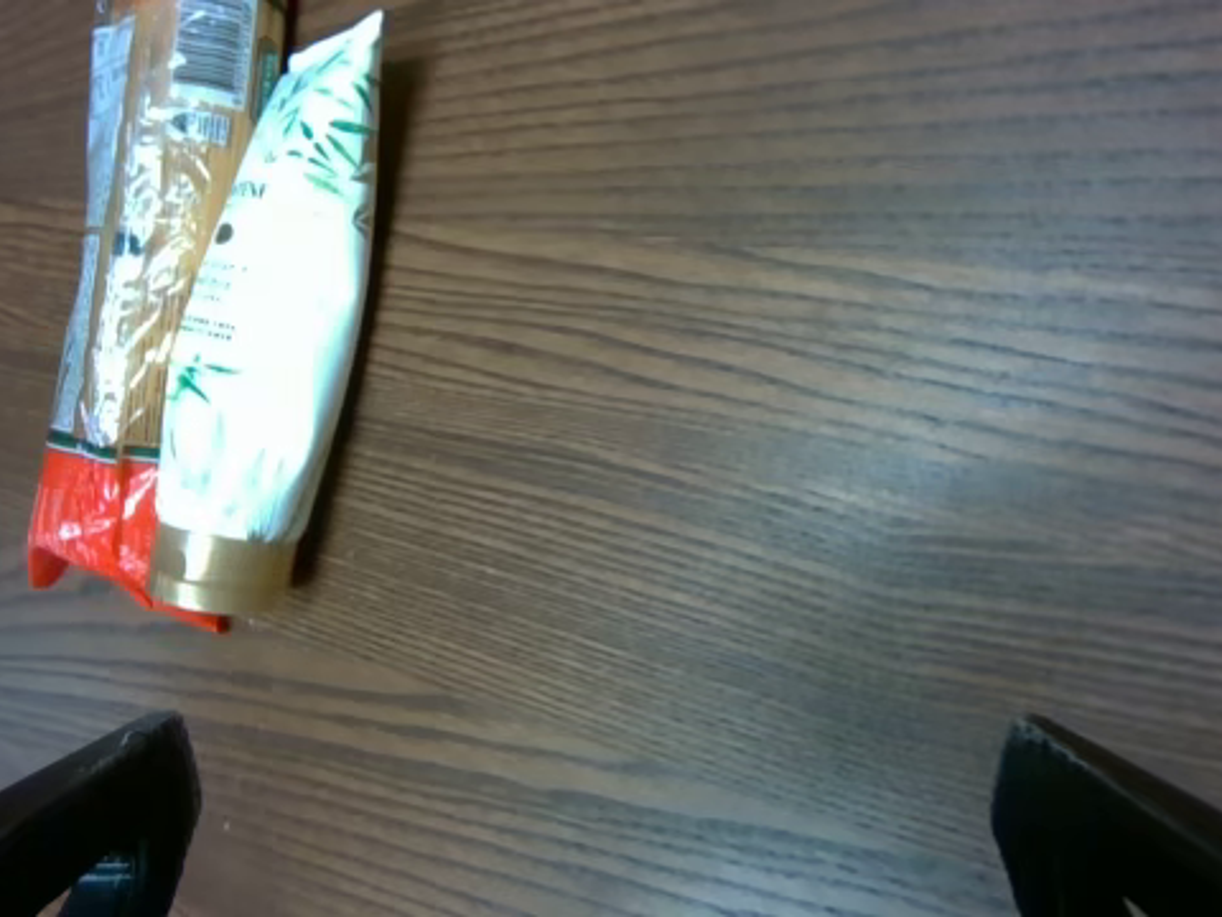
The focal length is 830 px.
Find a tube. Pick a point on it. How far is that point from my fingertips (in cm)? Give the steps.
Where the fingertips would meet: at (588, 757), depth ≈ 9.5 cm
Tube: at (260, 357), depth ≈ 28.4 cm
Ahead = object depth - fingertip depth = 28.4 - 9.5 = 18.9 cm
Right of the fingertips ≈ -11.3 cm
Down from the fingertips ≈ -6.8 cm
Straight-line distance = √(ahead² + right² + down²) = √(18.9² + (-11.3)² + (-6.8)²) = 23.0 cm
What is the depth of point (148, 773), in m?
0.085
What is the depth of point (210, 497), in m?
0.278
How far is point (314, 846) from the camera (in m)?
0.310
